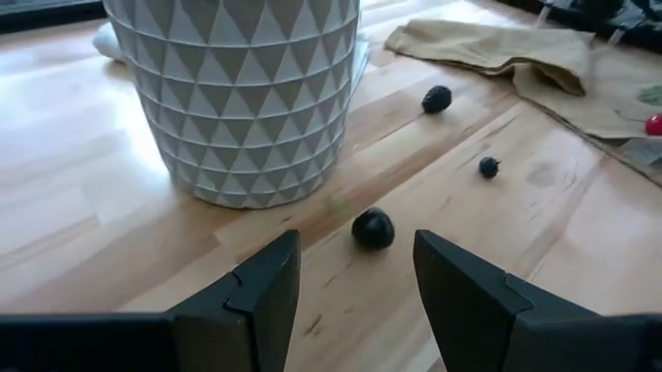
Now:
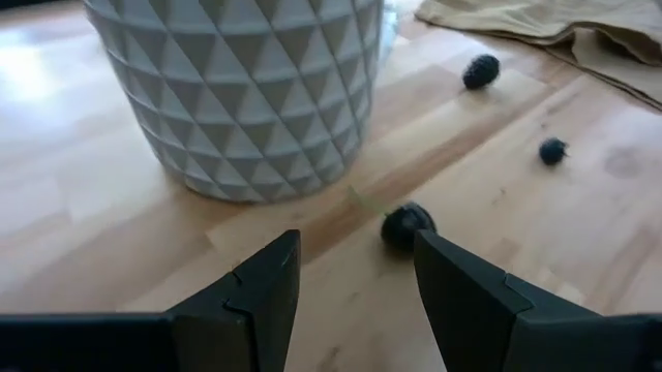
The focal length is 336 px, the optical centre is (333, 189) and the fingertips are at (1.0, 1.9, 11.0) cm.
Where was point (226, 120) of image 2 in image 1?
[233, 145]
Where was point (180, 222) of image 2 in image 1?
[189, 225]
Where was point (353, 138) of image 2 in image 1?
[330, 157]
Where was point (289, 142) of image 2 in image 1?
[281, 161]
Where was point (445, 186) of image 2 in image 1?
[404, 195]
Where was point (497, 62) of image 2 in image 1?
[449, 92]
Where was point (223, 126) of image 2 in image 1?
[232, 150]
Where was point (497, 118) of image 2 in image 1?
[449, 138]
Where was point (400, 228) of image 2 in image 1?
[366, 229]
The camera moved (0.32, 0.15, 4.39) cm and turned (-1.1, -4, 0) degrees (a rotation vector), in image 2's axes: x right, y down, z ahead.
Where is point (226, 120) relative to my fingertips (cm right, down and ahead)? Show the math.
Same point in image 1: (233, 145)
Lens distortion: small
Corrected for the turn = (233, 145) rotated by (1.1, 4, 0) degrees = (258, 139)
Parallax in x = 258 − 226 = 32 px
Pixels from centre = 258 − 333 = -75 px
Depth = (focal length × move right − pixels from centre × move ahead) ÷ parallax = (336 × 0.32 − (-75) × 4.39) ÷ 32 = (107.52 − (-329.25)) ÷ 32 = 436.77 ÷ 32 = 13.6 cm
Right of the camera = (x − centre x) × depth ÷ focal length = (226 − 333) × 13.6 ÷ 336 = -4.3 cm
Down from the camera = (y − centre y) × depth ÷ focal length = (120 − 189) × 13.6 ÷ 336 = -2.8 cm
Offset = (right, down, depth) − fingertips = (-4.3, -2.8, 13.6) − (1.0, 1.9, 11.0) = (-5.3, -4.7, 2.6) cm
Between the fingers? no
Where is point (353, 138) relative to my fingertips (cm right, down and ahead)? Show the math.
Same point in image 1: (330, 157)
Lens distortion: small
Corrected for the turn = (330, 157) rotated by (1.1, 4, 0) degrees = (354, 150)
Parallax in y = 150 − 138 = 12 px
Pixels from centre = 150 − 189 = -39 px
Depth = (focal length × move down − pixels from centre × move ahead) ÷ parallax = (336 × 0.15 − (-39) × 4.39) ÷ 12 = (50.4 − (-171.21)) ÷ 12 = 221.61 ÷ 12 = 18.5 cm
Right of the camera = (x − centre x) × depth ÷ focal length = (353 − 333) × 18.5 ÷ 336 = 1.1 cm
Down from the camera = (y − centre y) × depth ÷ focal length = (138 − 189) × 18.5 ÷ 336 = -2.8 cm
Offset = (right, down, depth) − fingertips = (1.1, -2.8, 18.5) − (1.0, 1.9, 11.0) = (0.1, -4.7, 7.5) cm
Between the fingers? no
